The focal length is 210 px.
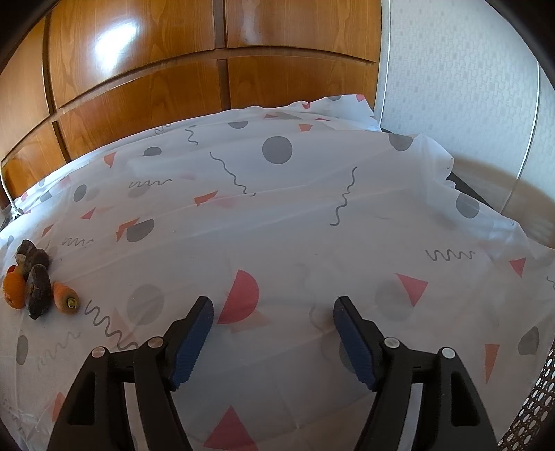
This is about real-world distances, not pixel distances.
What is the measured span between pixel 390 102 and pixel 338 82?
5.77 inches

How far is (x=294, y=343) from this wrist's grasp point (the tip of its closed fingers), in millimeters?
32

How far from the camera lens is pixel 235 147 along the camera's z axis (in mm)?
210

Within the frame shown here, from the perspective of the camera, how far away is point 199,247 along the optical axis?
153mm

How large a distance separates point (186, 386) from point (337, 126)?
377 mm

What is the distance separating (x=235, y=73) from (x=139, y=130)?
22.1 cm

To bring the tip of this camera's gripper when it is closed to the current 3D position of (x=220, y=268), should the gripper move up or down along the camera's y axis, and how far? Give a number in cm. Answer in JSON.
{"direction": "up", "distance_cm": 1.9}

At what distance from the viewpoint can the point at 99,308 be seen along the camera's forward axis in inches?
4.43

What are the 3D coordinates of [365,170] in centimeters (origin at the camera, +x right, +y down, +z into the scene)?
(9.6, -7.4, 19.8)

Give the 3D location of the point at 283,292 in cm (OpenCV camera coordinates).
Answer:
(0.6, 3.1, 12.7)

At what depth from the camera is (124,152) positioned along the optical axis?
240mm

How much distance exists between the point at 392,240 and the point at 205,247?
0.483 ft

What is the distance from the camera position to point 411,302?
0.12 m

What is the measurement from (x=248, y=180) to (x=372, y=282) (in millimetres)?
155

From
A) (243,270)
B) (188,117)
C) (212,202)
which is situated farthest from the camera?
(188,117)

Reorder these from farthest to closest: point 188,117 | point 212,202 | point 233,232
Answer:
point 188,117
point 212,202
point 233,232

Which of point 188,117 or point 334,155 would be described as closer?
point 334,155

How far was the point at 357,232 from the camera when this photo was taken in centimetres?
16.1

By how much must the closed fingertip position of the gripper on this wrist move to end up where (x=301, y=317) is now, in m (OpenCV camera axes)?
(0.015, 0.006, -0.014)

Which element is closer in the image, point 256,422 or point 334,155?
point 256,422

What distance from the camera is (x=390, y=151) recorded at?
185 mm

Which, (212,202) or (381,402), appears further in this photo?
(212,202)

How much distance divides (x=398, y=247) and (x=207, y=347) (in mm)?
154

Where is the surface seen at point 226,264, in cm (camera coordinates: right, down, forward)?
(-3.2, 1.5, 14.2)

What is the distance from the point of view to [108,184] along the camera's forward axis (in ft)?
0.77

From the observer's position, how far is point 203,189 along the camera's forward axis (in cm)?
21.1

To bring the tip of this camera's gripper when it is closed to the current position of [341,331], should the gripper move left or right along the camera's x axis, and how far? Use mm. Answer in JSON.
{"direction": "right", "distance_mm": 34}
